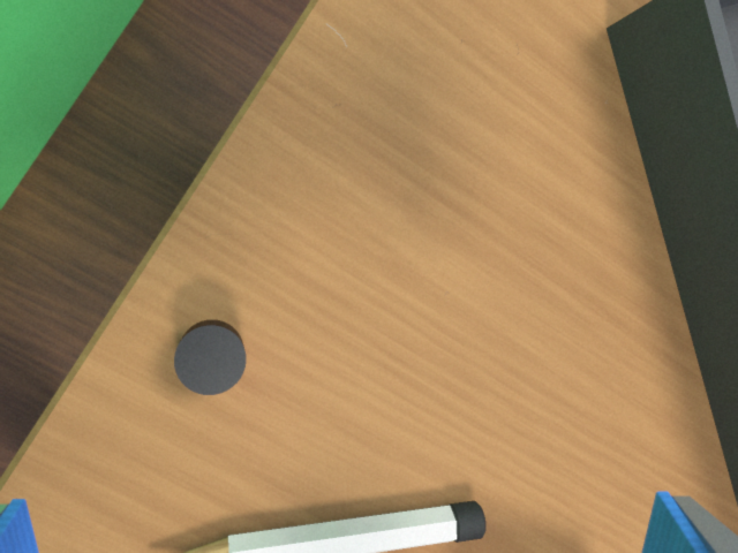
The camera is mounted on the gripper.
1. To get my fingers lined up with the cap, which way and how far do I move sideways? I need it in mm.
About 34mm to the left.
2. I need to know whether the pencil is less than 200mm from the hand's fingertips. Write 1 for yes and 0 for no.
1
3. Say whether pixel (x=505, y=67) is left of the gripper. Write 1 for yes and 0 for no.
0
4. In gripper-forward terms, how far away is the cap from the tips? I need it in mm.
Roughly 62mm ahead of the tips.
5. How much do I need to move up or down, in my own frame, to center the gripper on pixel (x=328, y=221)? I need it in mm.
A correction of 21mm up.
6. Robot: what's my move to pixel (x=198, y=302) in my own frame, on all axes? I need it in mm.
Should be 41mm to the left, 3mm up and 82mm forward.
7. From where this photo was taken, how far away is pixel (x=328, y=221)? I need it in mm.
It's roughly 183mm from the lens.
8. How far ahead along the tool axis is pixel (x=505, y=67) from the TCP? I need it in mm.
124mm in the pointing direction.
